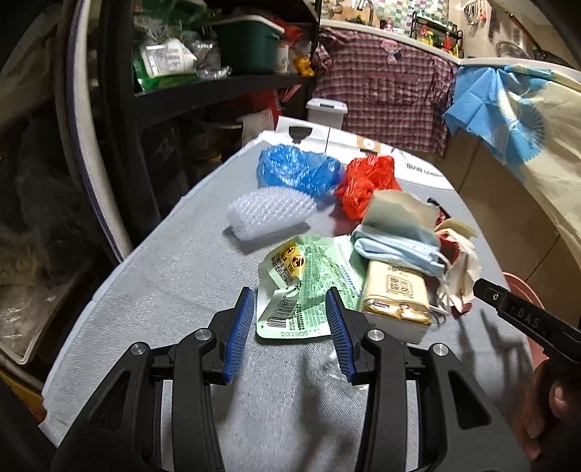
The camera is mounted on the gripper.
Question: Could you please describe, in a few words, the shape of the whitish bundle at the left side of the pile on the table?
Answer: A rounded, elongated oval

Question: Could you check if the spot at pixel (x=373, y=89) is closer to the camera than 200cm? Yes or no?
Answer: yes

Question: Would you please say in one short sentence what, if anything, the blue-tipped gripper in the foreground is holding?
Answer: The gripper does not appear to be holding anything.

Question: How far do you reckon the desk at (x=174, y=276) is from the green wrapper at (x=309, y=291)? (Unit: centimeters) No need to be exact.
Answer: 12cm

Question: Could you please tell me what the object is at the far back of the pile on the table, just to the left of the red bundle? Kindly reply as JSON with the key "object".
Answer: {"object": "crumpled blue plastic bag"}

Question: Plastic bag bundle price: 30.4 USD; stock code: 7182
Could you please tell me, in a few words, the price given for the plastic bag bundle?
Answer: 30.4 USD

